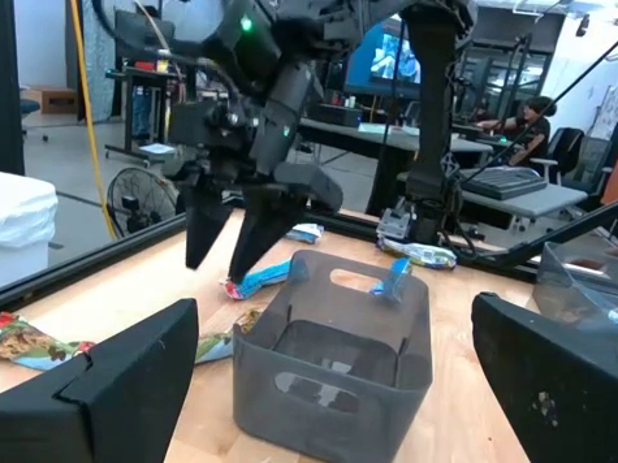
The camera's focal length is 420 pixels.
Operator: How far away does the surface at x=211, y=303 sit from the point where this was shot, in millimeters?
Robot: approximately 473 millimeters
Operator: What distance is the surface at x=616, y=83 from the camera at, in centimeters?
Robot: approximately 428.3 centimeters
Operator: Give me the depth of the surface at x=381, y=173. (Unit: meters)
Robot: approximately 1.167 meters
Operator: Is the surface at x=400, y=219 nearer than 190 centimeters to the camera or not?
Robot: yes
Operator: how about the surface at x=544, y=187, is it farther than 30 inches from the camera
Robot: yes
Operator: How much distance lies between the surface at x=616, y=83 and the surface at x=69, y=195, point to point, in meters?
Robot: approximately 5.114 meters
